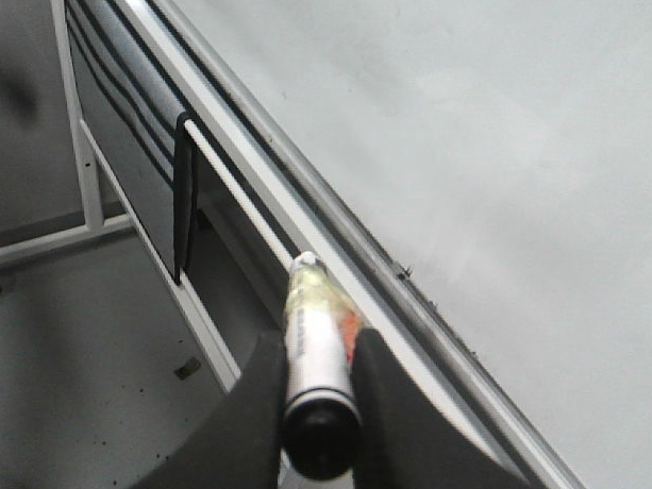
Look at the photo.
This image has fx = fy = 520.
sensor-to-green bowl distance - not in frame
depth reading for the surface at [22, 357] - 1.068 m
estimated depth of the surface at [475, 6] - 0.213 m
